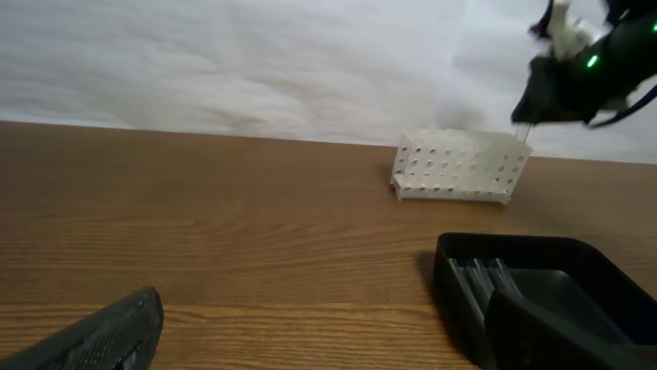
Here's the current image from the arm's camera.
How far the fingers are from the white perforated plastic test-tube rack at [459, 164]? 17.0 inches
